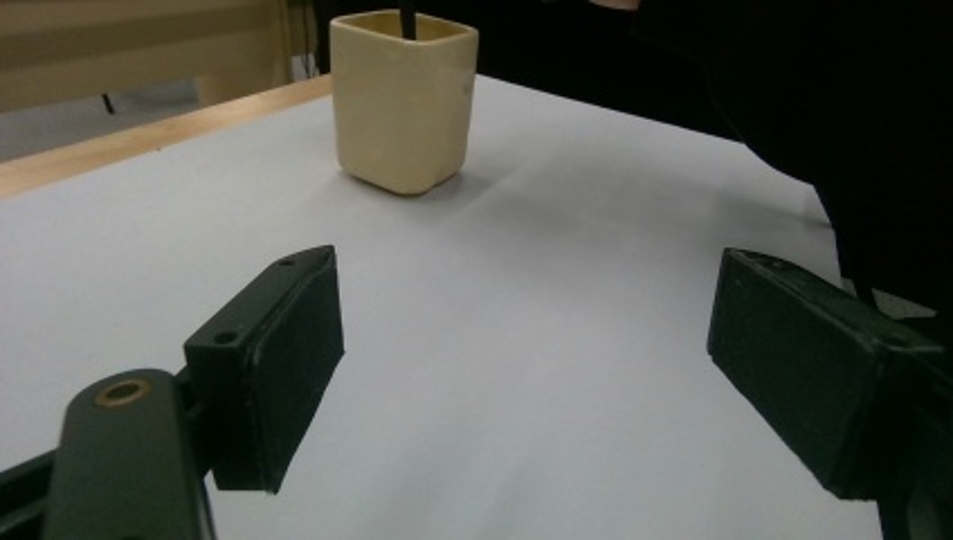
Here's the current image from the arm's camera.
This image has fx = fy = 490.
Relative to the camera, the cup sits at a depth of 312 millimeters.
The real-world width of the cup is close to 97 millimeters.
